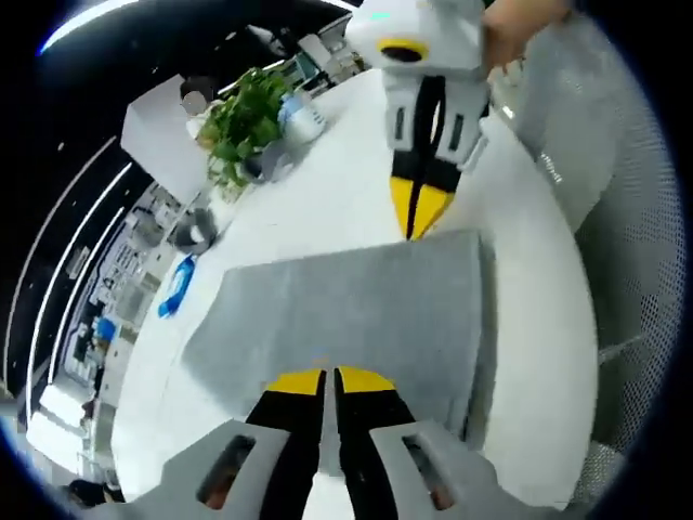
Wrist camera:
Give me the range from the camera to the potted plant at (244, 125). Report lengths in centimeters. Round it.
49 centimetres
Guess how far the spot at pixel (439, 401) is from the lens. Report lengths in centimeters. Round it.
10 centimetres
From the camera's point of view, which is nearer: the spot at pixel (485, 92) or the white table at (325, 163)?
the spot at pixel (485, 92)
